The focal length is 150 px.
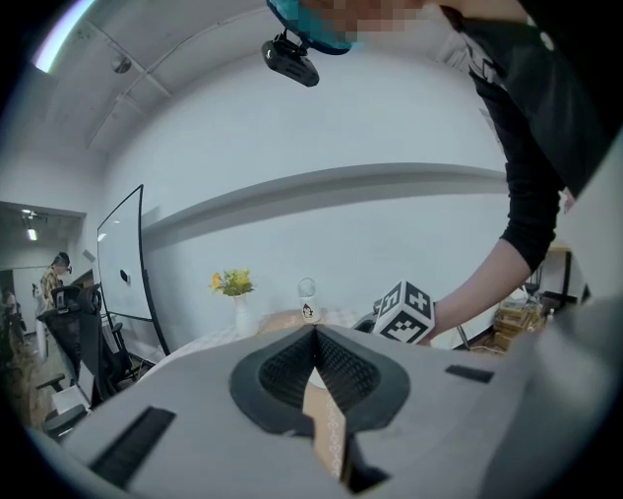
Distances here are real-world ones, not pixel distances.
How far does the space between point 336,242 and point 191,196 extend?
944 millimetres

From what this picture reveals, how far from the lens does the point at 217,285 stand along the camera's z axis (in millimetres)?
538

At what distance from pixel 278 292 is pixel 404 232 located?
86.7cm

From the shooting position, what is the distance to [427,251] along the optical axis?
0.815 metres

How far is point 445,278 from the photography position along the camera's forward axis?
80.9cm

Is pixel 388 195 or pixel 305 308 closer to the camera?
pixel 305 308

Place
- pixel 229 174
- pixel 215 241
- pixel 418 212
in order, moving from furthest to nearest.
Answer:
pixel 215 241 > pixel 418 212 > pixel 229 174

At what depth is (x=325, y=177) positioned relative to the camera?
2.592 ft

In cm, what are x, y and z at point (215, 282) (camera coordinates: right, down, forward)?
(-39.6, 13.8, 54.0)

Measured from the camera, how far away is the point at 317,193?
2.811 feet

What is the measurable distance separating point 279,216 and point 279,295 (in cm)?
48.9

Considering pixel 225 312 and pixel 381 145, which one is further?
pixel 225 312

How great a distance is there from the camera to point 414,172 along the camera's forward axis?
0.795 meters

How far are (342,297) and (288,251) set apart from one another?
0.427 metres

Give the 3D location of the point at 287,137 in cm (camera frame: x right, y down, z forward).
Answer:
(-13.3, -63.4, 71.4)

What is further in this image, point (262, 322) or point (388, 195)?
point (388, 195)

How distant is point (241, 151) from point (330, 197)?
1.964ft

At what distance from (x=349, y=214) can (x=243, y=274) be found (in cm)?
66.1

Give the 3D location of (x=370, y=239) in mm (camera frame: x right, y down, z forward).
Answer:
(348, -58, 839)

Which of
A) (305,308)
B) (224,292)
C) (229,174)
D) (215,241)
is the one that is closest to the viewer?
(224,292)

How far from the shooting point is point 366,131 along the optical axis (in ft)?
2.249

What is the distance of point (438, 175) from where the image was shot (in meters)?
0.798

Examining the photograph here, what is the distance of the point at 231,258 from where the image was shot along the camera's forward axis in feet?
2.943
